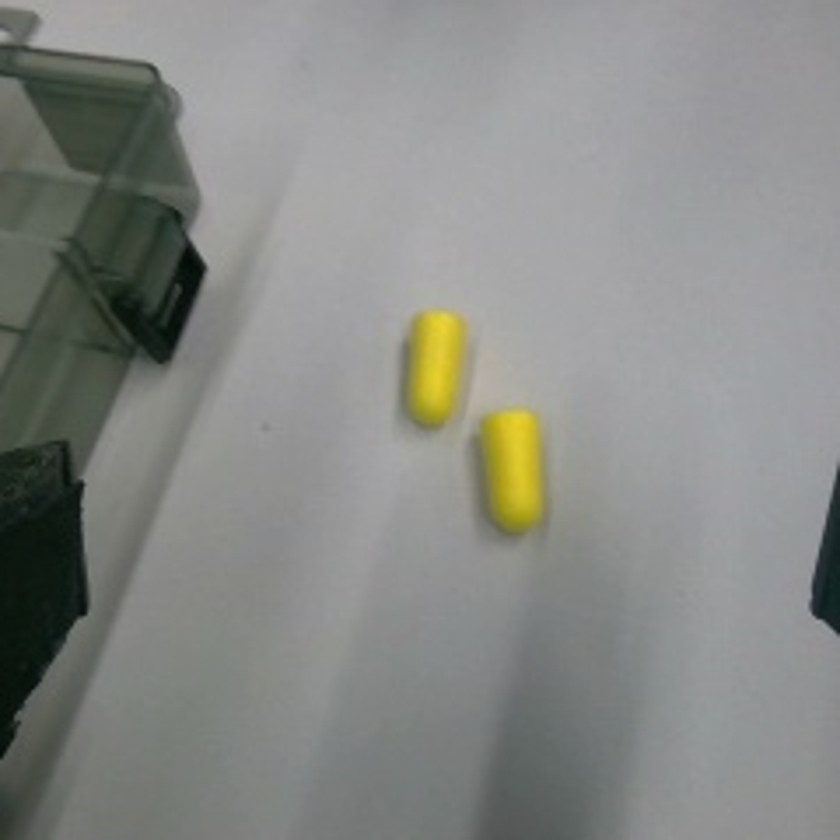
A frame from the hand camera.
the capsule at pixel <509, 428> span across: 0.011m
est. length of the capsule at pixel <509, 428>: 0.025m
the capsule at pixel <509, 428> depth value: 0.158m
